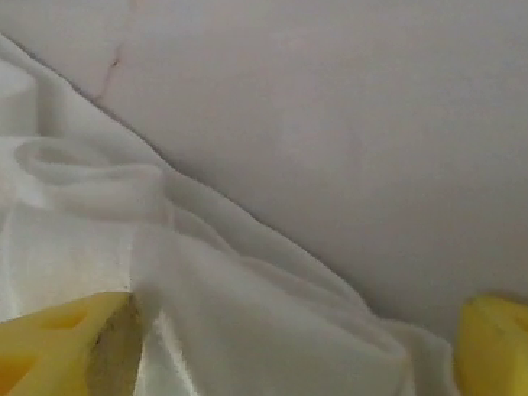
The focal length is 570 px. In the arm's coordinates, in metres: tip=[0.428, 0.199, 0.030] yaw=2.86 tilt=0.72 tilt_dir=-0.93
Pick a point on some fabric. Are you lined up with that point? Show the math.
Fabric: at (32, 205)
Spot straight below the gripper: (300, 321)
Error right in the image ≈ -0.059 m
Error up in the image ≈ 0.014 m
Image right, in the arm's axes = (cos(yaw), sin(yaw)) = (cos(2.86), sin(2.86)) = (-0.961, 0.278)
Image up, in the arm's axes = (-sin(yaw), cos(yaw)) = (-0.278, -0.961)
Move = error right × image right + error up × image up = -0.059 × (-0.961, 0.278) + 0.014 × (-0.278, -0.961) = (0.053, -0.030) m
Goal = tip + move = (0.428, 0.199) + (0.053, -0.030) = (0.481, 0.169) m
Length of the move = √(0.053² + (-0.030)²) = 0.061 m
Lined up (within 0.02 m)? 0.061 ≥ 0.02, so no
